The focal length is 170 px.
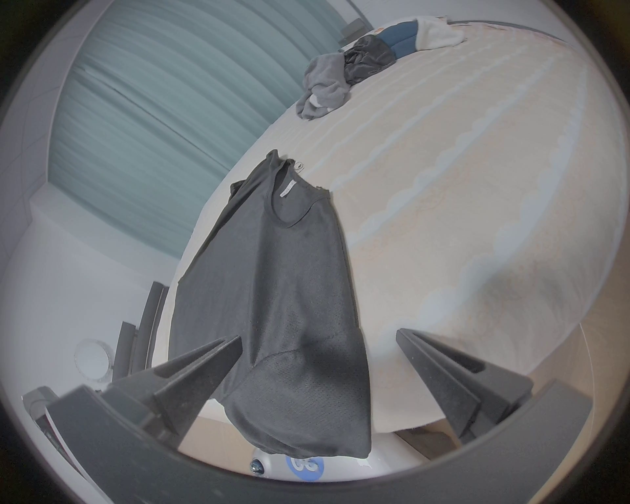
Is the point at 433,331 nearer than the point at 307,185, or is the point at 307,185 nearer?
the point at 433,331

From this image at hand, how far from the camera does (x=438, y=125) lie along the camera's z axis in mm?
124

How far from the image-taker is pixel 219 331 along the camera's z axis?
20.4 cm

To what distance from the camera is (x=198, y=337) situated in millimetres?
249

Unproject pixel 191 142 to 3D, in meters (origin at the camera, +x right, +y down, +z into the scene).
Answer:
(-1.115, -0.992, 1.152)

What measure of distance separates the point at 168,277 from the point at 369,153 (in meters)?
2.76

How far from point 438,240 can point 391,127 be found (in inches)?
6.58

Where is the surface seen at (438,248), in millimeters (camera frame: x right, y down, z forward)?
(76, -2, 90)

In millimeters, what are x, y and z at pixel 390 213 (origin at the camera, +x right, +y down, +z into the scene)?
(59, -30, 125)

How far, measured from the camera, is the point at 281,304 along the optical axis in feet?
0.50

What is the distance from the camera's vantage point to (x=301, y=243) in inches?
6.89

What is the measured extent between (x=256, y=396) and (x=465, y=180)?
0.784ft

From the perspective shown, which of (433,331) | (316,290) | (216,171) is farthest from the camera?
(216,171)

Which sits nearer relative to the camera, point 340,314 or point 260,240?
point 340,314

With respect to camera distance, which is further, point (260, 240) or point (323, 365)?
point (260, 240)

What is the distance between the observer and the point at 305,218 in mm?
191

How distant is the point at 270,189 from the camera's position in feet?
0.90

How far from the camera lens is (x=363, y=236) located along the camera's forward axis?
13.2 cm

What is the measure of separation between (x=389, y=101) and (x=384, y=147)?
0.13 meters

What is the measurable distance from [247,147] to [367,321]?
5.654 feet

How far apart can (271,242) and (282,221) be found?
0.03m

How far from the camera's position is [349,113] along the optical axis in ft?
0.85

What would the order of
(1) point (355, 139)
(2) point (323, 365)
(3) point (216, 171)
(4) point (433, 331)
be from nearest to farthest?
1. (4) point (433, 331)
2. (2) point (323, 365)
3. (1) point (355, 139)
4. (3) point (216, 171)
